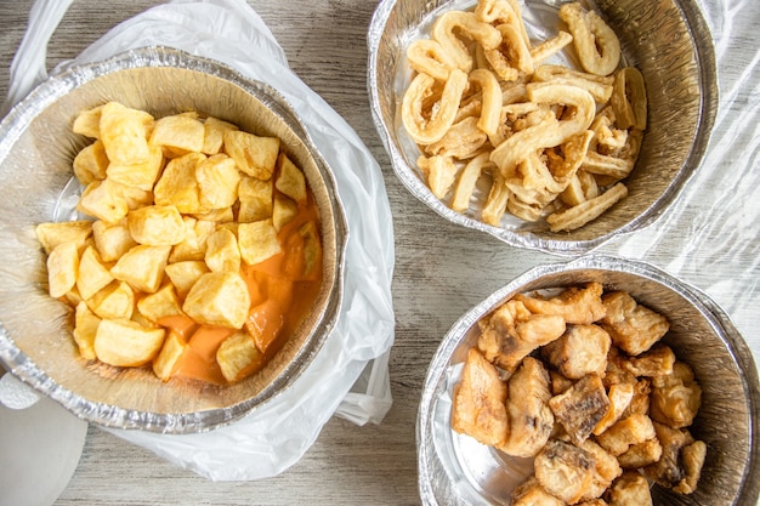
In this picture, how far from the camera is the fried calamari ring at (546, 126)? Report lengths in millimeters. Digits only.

518

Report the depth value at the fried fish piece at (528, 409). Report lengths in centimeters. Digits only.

50.7

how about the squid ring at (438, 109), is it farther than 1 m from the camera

No

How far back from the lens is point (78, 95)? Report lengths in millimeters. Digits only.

498

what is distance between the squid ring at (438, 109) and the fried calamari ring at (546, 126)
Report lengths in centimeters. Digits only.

5.8

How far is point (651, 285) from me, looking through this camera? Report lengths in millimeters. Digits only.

516

